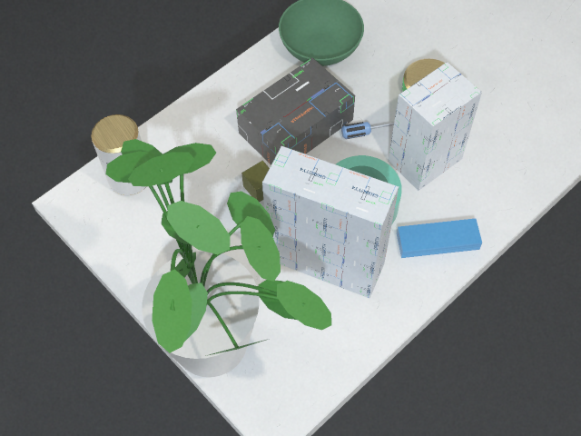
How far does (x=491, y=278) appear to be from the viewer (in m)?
1.911

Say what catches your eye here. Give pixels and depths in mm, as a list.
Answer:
- box [296, 112]: 1259 mm

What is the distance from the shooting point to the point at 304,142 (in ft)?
4.154

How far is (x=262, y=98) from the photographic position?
127.2 centimetres

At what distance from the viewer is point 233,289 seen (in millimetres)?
1042

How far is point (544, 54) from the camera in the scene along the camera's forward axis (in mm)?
1390

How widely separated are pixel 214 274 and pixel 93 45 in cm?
140.3

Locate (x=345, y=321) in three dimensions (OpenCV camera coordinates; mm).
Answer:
(76, 143, 1159)

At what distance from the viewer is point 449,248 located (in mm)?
1197

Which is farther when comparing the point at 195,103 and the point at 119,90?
the point at 119,90

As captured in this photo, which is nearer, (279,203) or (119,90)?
(279,203)

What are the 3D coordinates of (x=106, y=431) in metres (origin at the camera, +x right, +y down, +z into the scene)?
(-0.384, 0.445, 1.748)

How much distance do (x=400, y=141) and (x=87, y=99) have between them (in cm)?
120.2

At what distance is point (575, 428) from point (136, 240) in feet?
3.431

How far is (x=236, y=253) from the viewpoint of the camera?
1.214 meters

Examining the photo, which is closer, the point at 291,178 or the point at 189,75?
the point at 291,178

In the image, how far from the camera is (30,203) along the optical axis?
202.7 cm

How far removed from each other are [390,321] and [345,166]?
236 millimetres
